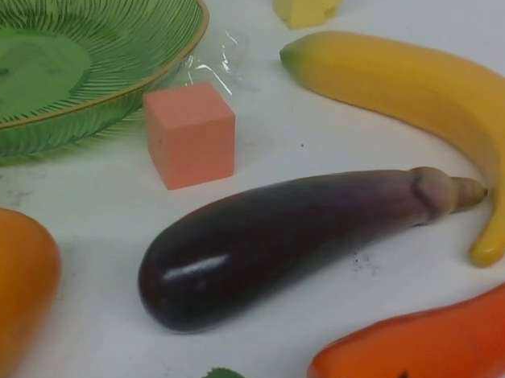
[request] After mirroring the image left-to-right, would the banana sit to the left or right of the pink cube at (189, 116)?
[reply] left
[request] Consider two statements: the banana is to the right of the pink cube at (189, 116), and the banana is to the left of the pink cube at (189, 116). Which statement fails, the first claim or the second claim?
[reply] the second claim
